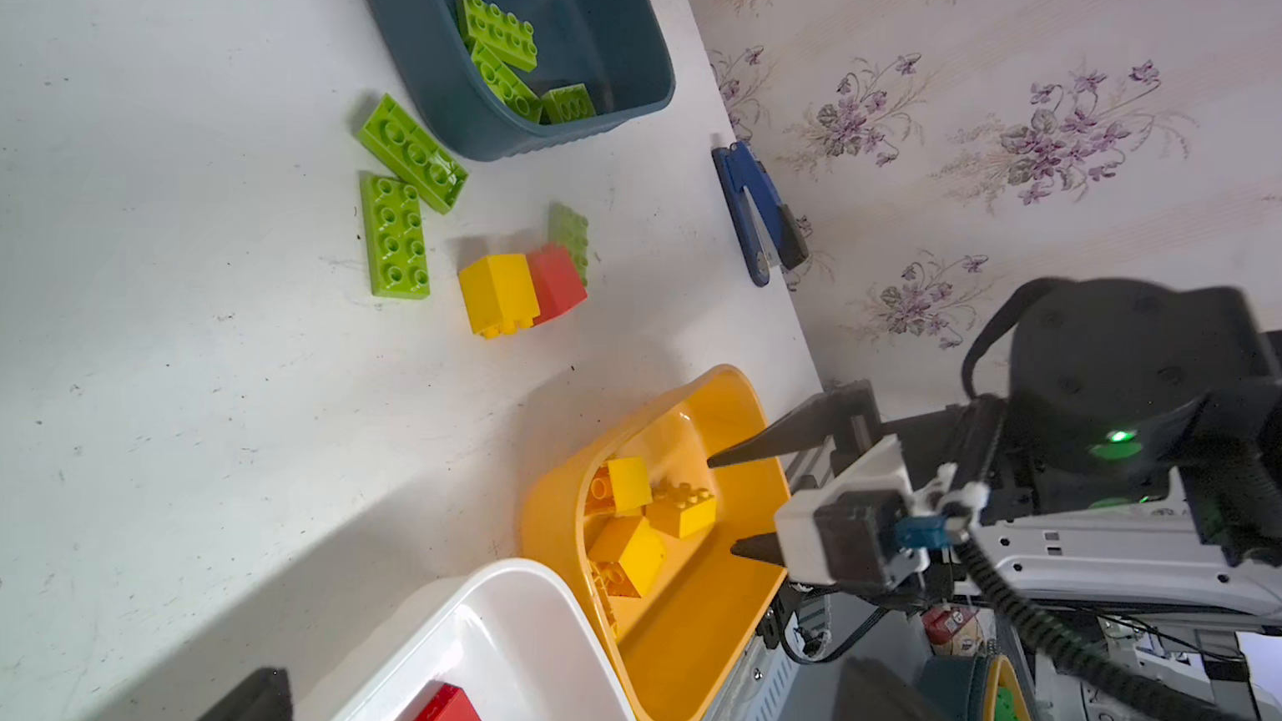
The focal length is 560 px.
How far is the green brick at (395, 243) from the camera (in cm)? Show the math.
Real span: about 6.4 cm
Edge pixels: (388, 178), (401, 297)
Span in the image = sqrt((401 - 388)^2 + (297 - 178)^2) = 120 px
Distance = focal length * real span / span in the image = 560 * 6.4 / 120 = 29.9 cm
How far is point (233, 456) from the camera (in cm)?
25.0
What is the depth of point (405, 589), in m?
0.292
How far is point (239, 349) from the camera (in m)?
0.259
